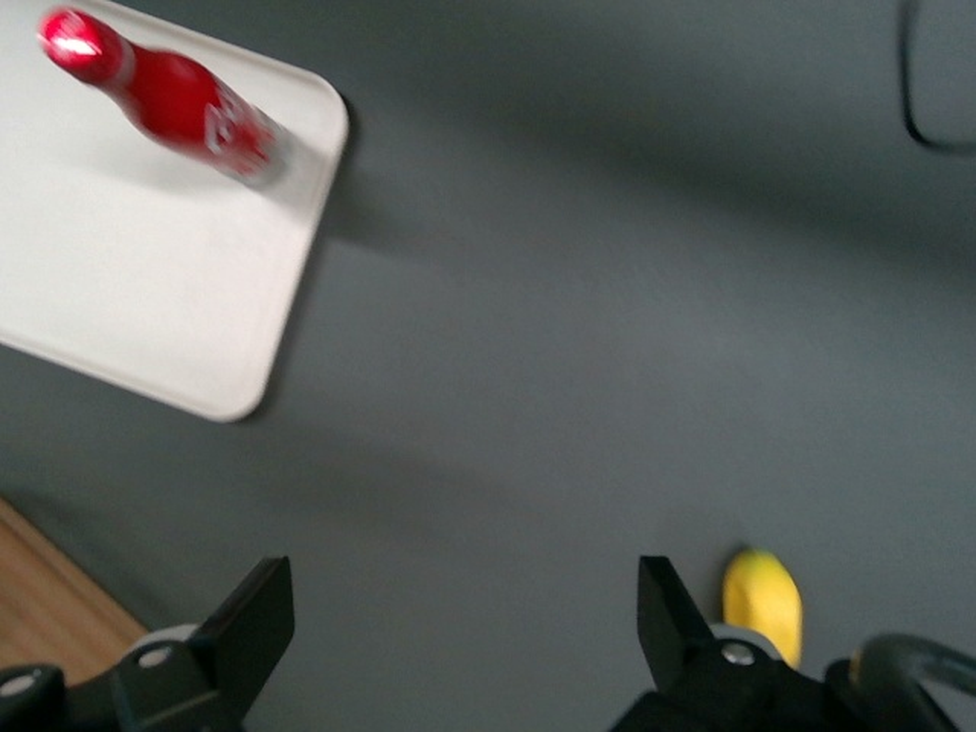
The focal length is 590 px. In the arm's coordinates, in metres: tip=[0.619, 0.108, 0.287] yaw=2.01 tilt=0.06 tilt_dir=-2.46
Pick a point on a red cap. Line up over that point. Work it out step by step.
Red cap: pixel (80, 41)
Going straight down, the gripper lands at: (491, 410)
Error right in the picture ≈ -0.172 m
Error up in the picture ≈ 0.193 m
Picture right, in the arm's axes = (cos(yaw), sin(yaw)) = (cos(2.01), sin(2.01)) = (-0.425, 0.905)
Picture up, in the arm's axes = (-sin(yaw), cos(yaw)) = (-0.905, -0.425)
Move = error right × picture right + error up × picture up = -0.172 × (-0.425, 0.905) + 0.193 × (-0.905, -0.425) = (-0.102, -0.238) m
New position = tip + move = (0.619, 0.108) + (-0.102, -0.238) = (0.517, -0.130) m
Distance to move = √((-0.102)² + (-0.238)²) = 0.259 m
Lined up before moving (within 0.02 m)? 0.259 ≥ 0.02, so no
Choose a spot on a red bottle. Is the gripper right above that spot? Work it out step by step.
Red bottle: pixel (168, 95)
Going straight down, the gripper lands at: (491, 410)
Error right in the picture ≈ -0.161 m
Error up in the picture ≈ 0.187 m
Picture right, in the arm's axes = (cos(yaw), sin(yaw)) = (cos(2.01), sin(2.01)) = (-0.425, 0.905)
Picture up, in the arm's axes = (-sin(yaw), cos(yaw)) = (-0.905, -0.425)
Move = error right × picture right + error up × picture up = -0.161 × (-0.425, 0.905) + 0.187 × (-0.905, -0.425) = (-0.101, -0.225) m
New position = tip + move = (0.619, 0.108) + (-0.101, -0.225) = (0.518, -0.117) m
Distance to move = √((-0.101)² + (-0.225)²) = 0.247 m
Lined up (within 0.02 m)? 0.247 ≥ 0.02, so no
